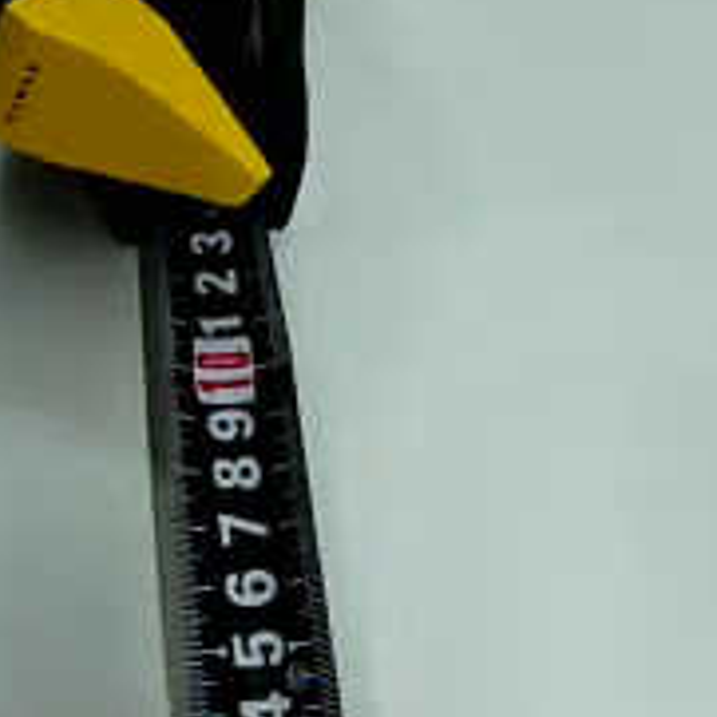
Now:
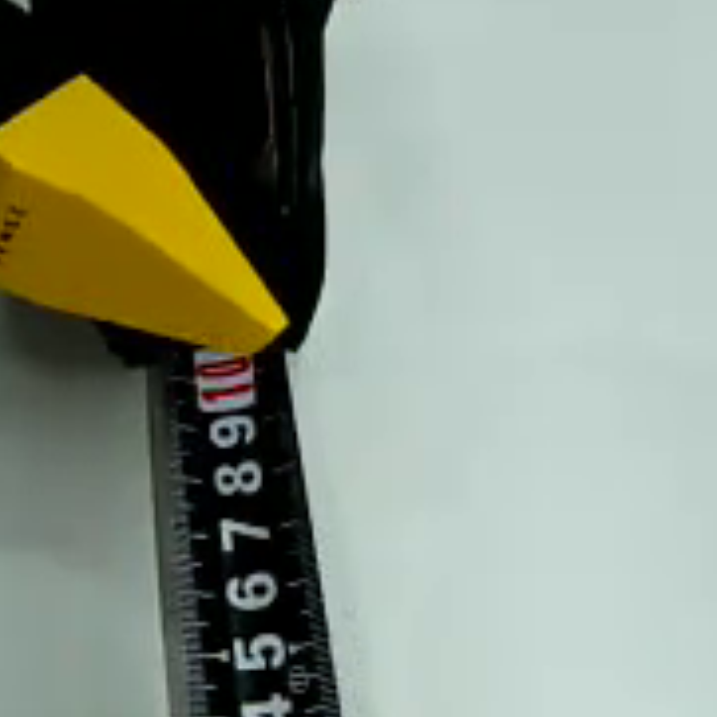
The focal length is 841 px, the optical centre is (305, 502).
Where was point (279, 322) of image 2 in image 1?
[263, 172]
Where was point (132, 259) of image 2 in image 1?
[133, 110]
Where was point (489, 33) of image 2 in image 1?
out of view
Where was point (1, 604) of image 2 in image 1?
out of view
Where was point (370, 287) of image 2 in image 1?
[352, 185]
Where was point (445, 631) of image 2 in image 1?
[422, 489]
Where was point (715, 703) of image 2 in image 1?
[687, 567]
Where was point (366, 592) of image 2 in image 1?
[346, 451]
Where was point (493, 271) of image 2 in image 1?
[468, 173]
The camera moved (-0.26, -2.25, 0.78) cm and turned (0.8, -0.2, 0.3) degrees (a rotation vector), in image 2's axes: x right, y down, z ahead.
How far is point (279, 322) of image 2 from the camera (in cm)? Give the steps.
Same point in image 1: (263, 172)
Lens distortion: too large to triangulate
Depth ≈ 12.1 cm
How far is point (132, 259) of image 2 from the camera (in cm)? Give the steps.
Same point in image 1: (133, 110)
Lens distortion: too large to triangulate
Depth ≈ 11.0 cm
